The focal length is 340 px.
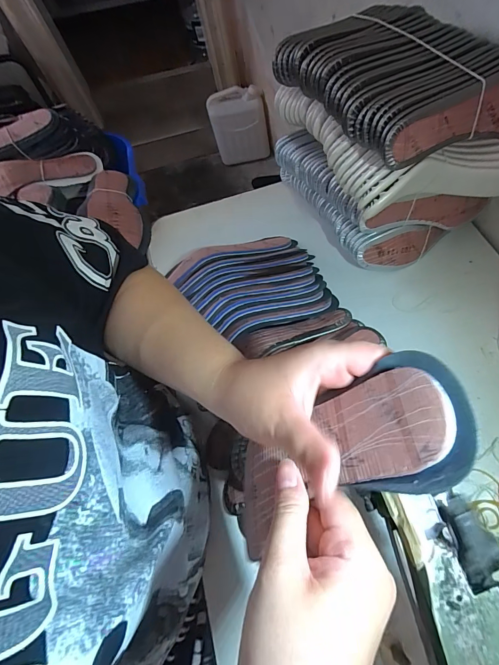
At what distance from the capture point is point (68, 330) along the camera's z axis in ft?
0.84

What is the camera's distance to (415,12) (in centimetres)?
31.6

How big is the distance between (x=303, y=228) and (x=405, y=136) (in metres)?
0.28

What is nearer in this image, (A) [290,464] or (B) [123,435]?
(A) [290,464]

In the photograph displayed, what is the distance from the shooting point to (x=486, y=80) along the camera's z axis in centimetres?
25.8

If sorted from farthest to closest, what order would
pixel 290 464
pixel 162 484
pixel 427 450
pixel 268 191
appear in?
pixel 268 191 → pixel 162 484 → pixel 290 464 → pixel 427 450

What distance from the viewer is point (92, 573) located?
0.24 m

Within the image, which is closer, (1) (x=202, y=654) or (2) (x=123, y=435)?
(2) (x=123, y=435)

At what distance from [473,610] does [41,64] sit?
6.366ft

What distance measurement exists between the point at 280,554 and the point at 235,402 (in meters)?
0.09

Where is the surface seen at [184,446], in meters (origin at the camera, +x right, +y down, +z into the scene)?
(-0.057, 0.102, 0.359)

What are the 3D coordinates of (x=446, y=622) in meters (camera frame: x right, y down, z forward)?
(0.113, 0.160, 0.207)

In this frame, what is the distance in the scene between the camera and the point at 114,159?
0.77 m

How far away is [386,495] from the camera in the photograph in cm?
24.1

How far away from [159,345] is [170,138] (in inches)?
67.45

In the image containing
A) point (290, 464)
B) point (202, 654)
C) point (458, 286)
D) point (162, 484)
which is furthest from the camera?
point (458, 286)

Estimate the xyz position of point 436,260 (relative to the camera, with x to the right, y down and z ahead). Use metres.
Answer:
(0.289, -0.112, 0.483)

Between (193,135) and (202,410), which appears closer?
(202,410)

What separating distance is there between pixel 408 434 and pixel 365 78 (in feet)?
1.05

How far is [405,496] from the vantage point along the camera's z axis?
232 mm

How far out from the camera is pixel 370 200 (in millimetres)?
325

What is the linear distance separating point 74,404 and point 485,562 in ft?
0.88

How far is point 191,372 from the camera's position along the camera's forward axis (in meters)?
0.28
